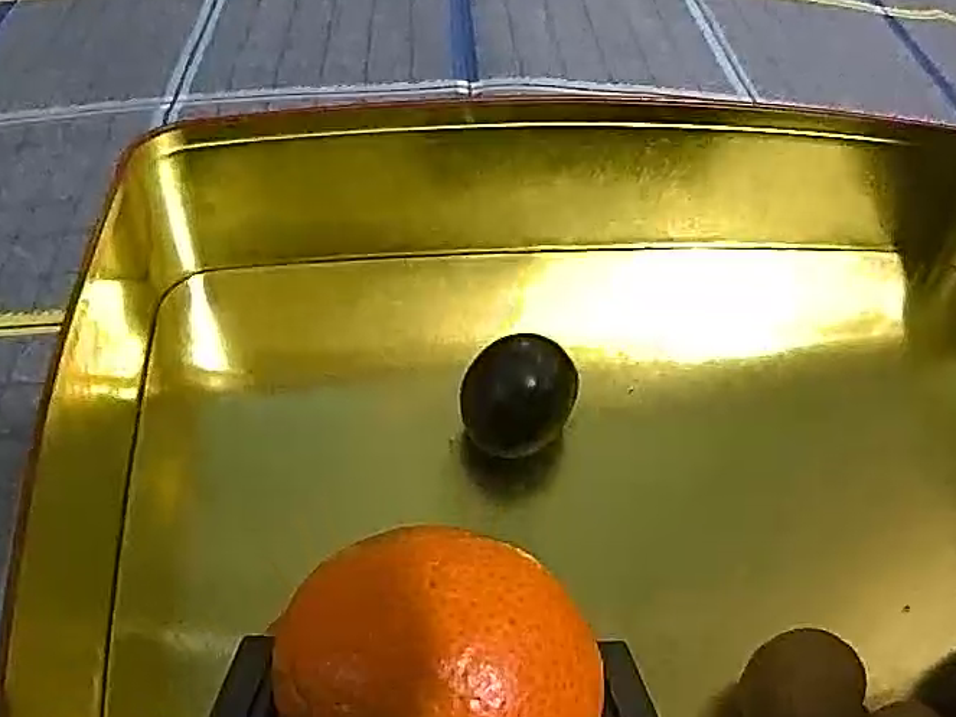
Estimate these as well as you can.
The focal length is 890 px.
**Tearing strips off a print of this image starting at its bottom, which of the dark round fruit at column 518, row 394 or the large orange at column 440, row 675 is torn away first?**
The large orange

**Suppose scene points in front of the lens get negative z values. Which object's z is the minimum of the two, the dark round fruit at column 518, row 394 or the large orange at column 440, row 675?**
The dark round fruit

